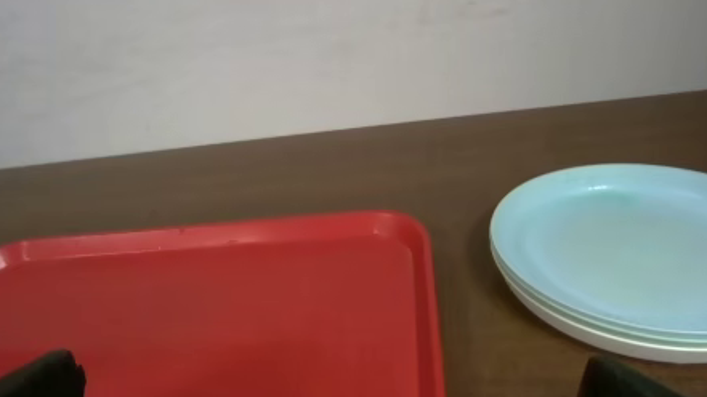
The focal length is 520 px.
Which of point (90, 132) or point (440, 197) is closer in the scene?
point (440, 197)

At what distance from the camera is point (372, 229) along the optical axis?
0.428 m

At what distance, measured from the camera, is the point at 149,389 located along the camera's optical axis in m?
0.320

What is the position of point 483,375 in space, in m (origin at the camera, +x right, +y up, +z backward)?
(0.073, -0.100, -0.300)

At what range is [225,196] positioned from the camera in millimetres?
528

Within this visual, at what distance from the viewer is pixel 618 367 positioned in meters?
0.088

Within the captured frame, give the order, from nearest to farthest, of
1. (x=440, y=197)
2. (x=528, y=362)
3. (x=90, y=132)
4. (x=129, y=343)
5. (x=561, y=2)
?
1. (x=528, y=362)
2. (x=129, y=343)
3. (x=440, y=197)
4. (x=561, y=2)
5. (x=90, y=132)

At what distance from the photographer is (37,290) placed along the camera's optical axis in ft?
1.404

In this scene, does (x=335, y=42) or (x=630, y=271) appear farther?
(x=335, y=42)

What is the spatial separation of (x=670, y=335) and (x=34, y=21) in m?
0.676

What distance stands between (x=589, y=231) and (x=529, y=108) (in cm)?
26.1

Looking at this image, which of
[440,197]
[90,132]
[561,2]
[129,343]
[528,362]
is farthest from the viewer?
[90,132]

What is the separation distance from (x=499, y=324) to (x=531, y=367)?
0.036 metres

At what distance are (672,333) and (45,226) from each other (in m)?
0.553

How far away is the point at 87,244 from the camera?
463 mm

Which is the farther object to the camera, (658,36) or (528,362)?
(658,36)

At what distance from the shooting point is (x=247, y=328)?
1.166 feet

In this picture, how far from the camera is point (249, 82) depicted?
0.606 m

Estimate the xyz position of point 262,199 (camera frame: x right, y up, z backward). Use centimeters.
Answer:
(-9.1, -0.1, -51.3)

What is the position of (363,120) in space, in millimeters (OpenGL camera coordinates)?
(11, 93, -623)

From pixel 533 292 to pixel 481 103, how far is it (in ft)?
1.107

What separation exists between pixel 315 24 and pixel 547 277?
37.0 cm

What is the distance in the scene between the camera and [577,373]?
0.292 metres
